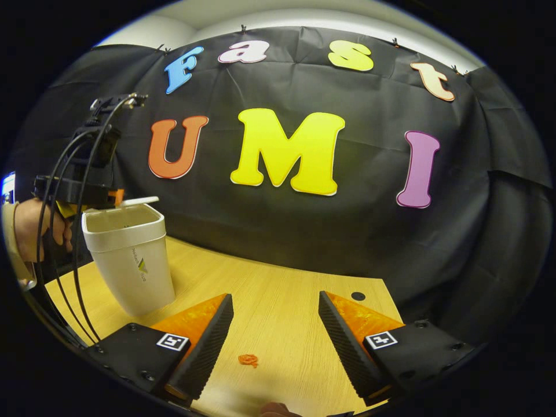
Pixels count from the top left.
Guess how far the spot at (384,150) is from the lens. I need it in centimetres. ~50.3 centimeters
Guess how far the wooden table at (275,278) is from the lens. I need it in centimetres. ~61.4 centimeters
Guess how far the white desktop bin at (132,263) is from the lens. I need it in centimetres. ~29.0 centimeters
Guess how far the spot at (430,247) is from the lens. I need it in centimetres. ~51.6 centimeters
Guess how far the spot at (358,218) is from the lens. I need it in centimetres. ~56.0 centimeters
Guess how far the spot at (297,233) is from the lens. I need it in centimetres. ~62.7 centimeters
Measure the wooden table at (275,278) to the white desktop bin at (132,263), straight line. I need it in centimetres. ~47.1 centimeters
